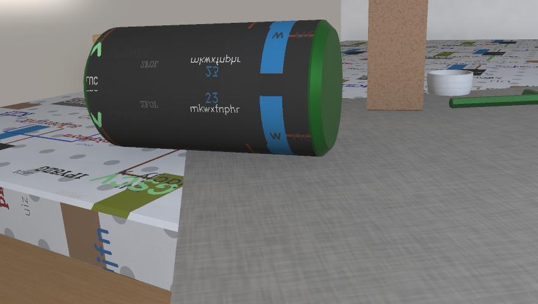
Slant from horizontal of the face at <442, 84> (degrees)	86
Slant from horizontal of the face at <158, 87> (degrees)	78
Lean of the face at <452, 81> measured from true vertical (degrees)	2
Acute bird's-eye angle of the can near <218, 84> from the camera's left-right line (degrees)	17
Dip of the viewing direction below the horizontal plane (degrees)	16
